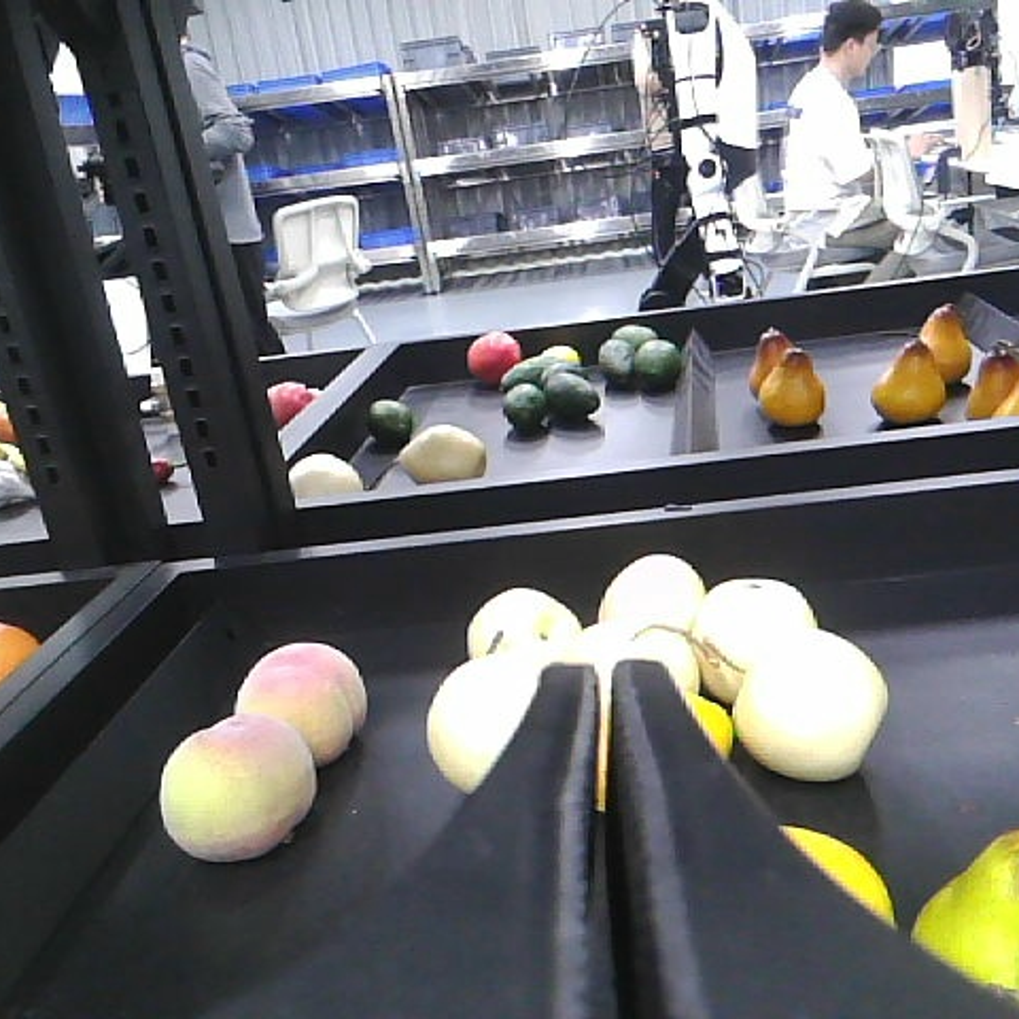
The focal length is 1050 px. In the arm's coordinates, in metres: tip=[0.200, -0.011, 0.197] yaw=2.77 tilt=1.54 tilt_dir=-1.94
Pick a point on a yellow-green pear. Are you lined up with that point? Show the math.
Yellow-green pear: at (1015, 920)
Spot straight below the gripper: below the picture
Gap right in the picture ≈ 0.138 m
Gap up in the picture ≈ 0.190 m
Picture right, in the arm's axes = (cos(yaw), sin(yaw)) = (cos(2.77), sin(2.77)) = (-0.932, 0.363)
Picture up, in the arm's axes = (-sin(yaw), cos(yaw)) = (-0.363, -0.932)
Move = gap right · picture right + gap up · picture up = 0.138 · (-0.932, 0.363) + 0.190 · (-0.363, -0.932) = (-0.198, -0.127) m
Target = tip + move = (0.200, -0.011) + (-0.198, -0.127) = (0.002, -0.138) m
Distance to move = √((-0.198)² + (-0.127)²) = 0.235 m
Lined up (within 0.02 m)? 0.235 ≥ 0.02, so no
